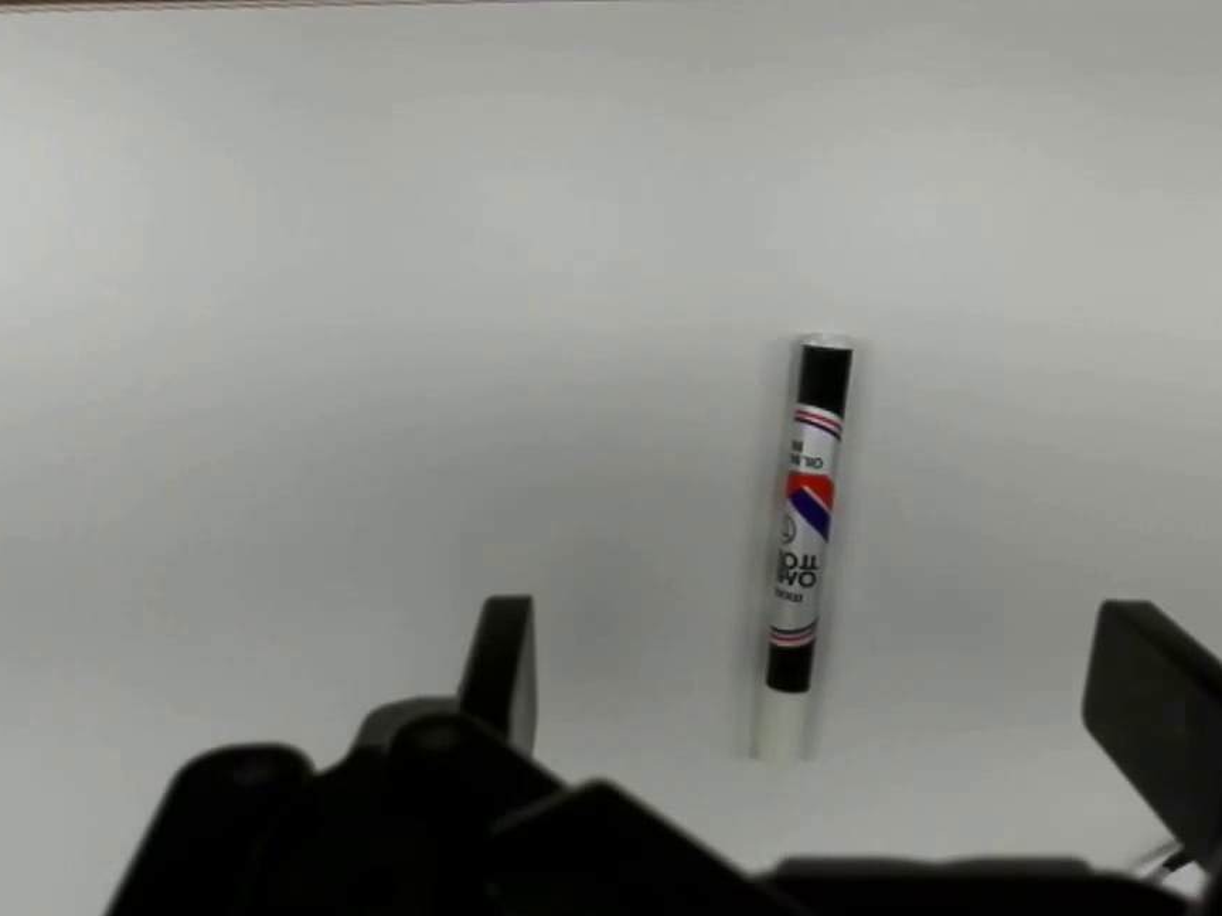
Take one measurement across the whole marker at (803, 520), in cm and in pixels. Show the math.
Real size ≈ 14.5 cm
Edge pixels: (776, 760), (825, 341)
Apparent size = √((825 − 776)² + (760 − 341)²) = 422 px
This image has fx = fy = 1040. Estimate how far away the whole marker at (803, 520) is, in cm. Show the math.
Depth = focal length × real size ÷ apparent size = 1040 × 14.5 ÷ 422 = 35.7 cm
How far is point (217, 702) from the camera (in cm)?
36.1
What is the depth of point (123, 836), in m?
0.371
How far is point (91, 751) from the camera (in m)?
0.365
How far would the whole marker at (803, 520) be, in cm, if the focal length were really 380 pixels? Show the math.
Depth = focal length × real size ÷ apparent size = 380 × 14.5 ÷ 422 = 13.1 cm
